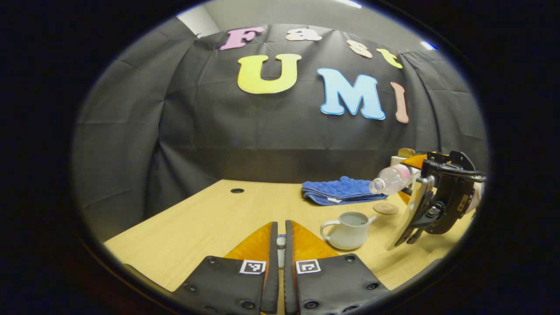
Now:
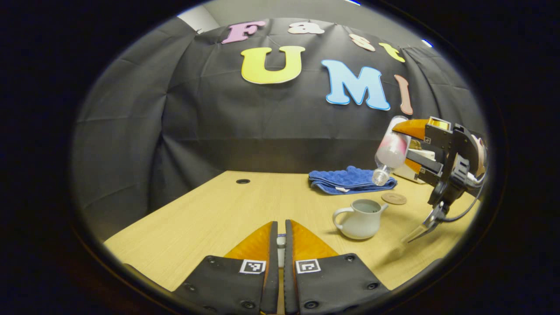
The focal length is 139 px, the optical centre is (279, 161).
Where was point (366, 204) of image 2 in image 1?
[354, 217]
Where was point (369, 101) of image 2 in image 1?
[363, 111]
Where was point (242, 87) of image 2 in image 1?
[238, 96]
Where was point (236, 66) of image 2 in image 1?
[233, 74]
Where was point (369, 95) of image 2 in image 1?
[364, 104]
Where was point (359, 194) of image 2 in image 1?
[351, 204]
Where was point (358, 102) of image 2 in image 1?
[353, 112]
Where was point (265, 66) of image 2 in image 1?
[261, 75]
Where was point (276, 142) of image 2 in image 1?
[270, 152]
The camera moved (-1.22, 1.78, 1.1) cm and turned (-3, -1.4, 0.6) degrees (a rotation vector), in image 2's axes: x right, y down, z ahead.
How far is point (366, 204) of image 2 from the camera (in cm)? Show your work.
Same point in image 1: (354, 217)
Lens distortion: too large to triangulate
Estimated depth: about 22.3 cm
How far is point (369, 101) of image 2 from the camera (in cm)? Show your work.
Same point in image 1: (363, 111)
Lens distortion: too large to triangulate
Estimated depth: about 56.1 cm
